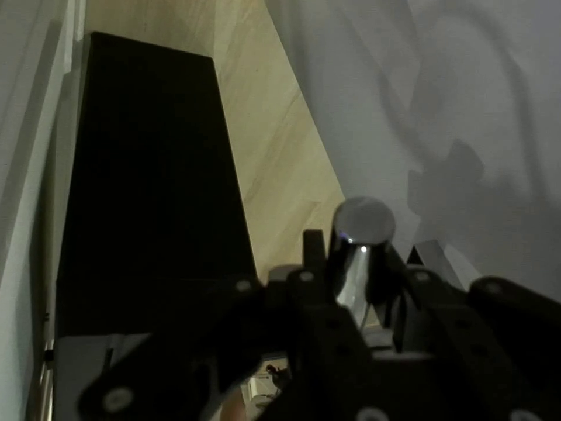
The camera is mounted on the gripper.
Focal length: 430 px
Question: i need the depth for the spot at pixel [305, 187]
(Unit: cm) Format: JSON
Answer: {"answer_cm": 152}

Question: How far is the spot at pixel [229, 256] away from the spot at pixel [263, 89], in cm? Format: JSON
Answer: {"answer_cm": 73}

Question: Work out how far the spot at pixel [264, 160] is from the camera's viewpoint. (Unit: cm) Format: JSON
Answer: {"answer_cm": 140}

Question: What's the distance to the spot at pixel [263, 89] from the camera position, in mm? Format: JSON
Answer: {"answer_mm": 1224}

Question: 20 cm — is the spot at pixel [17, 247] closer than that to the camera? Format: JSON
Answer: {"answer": false}

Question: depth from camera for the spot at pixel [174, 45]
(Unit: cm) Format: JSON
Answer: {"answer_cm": 108}

